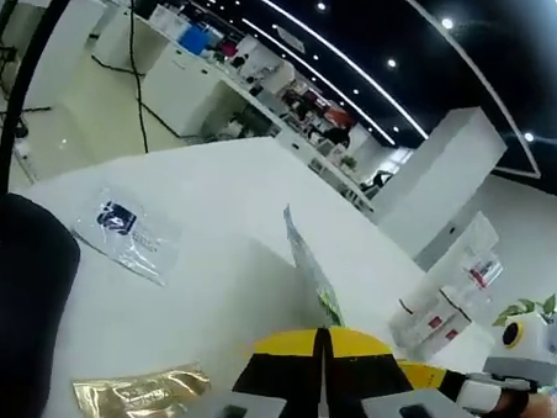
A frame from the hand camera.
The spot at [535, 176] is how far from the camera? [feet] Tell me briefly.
About 6.6 feet.
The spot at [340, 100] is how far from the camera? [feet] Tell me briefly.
About 14.5 feet.
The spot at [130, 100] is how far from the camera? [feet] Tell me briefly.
About 7.1 feet.
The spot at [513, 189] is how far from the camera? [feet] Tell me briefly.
About 7.9 feet.
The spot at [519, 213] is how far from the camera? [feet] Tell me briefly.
About 6.9 feet.
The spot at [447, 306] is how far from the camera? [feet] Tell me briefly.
About 0.8 feet.
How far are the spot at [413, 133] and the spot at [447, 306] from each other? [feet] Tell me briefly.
Roughly 16.0 feet.
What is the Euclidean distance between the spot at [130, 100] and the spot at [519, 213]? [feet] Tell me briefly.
Straight line: 14.7 feet.
